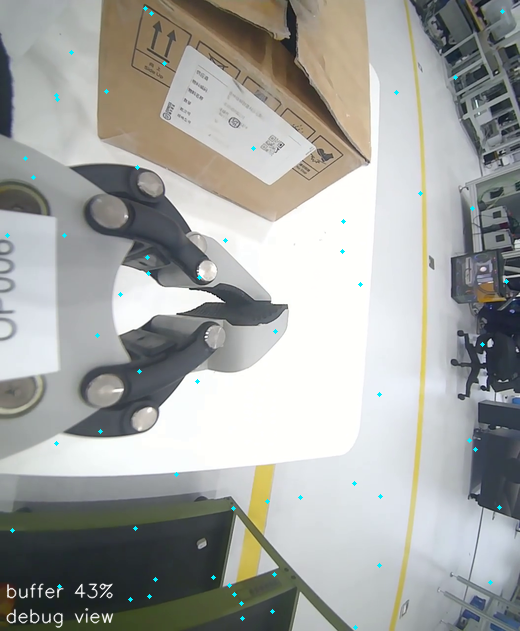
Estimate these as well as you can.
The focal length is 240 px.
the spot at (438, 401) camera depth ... 2.01 metres
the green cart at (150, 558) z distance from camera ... 0.61 metres
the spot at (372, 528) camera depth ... 1.39 metres
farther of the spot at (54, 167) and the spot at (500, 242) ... the spot at (500, 242)
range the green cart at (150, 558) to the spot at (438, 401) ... 2.31 metres
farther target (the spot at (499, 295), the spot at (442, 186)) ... the spot at (442, 186)
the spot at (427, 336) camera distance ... 1.97 metres
